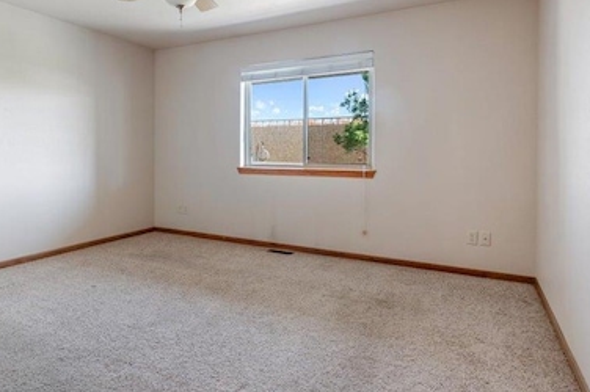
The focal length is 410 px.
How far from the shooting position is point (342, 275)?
12.3ft

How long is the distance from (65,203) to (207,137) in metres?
1.79

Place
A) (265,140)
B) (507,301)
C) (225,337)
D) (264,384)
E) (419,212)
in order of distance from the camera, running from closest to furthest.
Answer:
(264,384), (225,337), (507,301), (419,212), (265,140)

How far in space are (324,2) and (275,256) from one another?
8.22ft

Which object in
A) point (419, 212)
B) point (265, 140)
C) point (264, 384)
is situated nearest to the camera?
point (264, 384)

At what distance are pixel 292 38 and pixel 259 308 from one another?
9.46ft

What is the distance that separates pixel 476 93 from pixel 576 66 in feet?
5.16

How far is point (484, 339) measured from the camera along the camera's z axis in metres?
2.60

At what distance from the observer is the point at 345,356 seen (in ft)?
7.53

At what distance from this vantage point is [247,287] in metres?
3.32

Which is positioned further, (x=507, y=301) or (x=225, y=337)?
(x=507, y=301)

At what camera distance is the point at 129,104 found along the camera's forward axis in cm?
477

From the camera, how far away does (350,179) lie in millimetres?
4246

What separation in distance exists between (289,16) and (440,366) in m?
3.20

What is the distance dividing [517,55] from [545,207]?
130cm

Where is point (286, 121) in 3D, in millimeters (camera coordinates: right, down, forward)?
(-125, -863, 4589)

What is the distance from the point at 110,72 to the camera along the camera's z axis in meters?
4.44

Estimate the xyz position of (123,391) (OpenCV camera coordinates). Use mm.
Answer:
(-785, 872, 1832)

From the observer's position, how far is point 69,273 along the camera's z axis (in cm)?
341

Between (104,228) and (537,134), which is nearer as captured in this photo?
(537,134)

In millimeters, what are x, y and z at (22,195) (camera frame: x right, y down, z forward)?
(-2644, -5, 3613)

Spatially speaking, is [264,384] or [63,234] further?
[63,234]

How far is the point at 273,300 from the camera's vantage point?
307 centimetres
